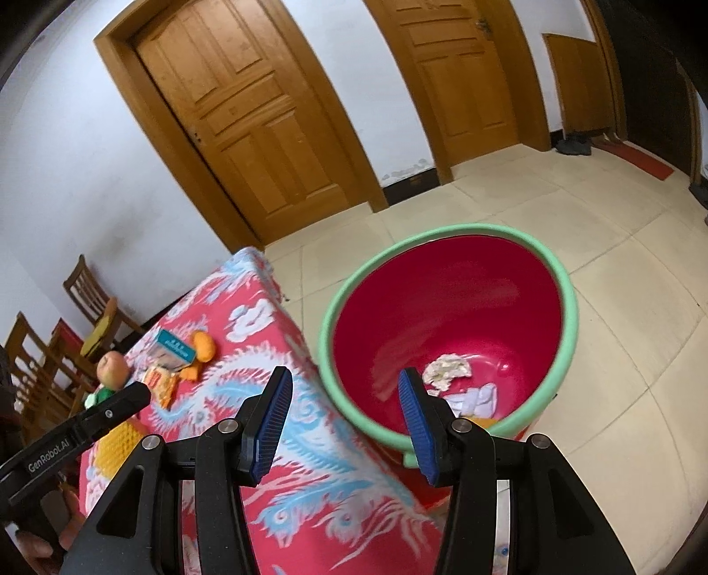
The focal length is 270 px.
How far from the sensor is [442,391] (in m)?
0.416

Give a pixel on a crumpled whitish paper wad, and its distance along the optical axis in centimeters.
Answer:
[447,371], 41.3 centimeters

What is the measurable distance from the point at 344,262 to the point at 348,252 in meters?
0.072

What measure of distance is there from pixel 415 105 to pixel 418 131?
157 mm

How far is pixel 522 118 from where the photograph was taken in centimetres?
130.5

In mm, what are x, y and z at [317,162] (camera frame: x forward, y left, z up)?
(1506, 184, 855)

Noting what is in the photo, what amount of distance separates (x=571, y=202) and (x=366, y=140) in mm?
1102

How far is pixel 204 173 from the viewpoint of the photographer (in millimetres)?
1379

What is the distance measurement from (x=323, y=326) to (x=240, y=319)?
0.113 meters

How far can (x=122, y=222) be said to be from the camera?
1.252 m

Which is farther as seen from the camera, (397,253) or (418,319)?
(418,319)

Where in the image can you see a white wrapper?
[473,400]

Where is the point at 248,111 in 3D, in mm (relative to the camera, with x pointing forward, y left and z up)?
(1238, 578, 1119)

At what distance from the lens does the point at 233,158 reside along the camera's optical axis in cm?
143.3

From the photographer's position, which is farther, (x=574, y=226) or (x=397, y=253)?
(x=574, y=226)

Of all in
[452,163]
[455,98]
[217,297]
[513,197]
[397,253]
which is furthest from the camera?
[452,163]

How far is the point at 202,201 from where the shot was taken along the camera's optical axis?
1.335m

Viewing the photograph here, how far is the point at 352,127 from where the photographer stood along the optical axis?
119.4cm

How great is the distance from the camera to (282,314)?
0.332 metres
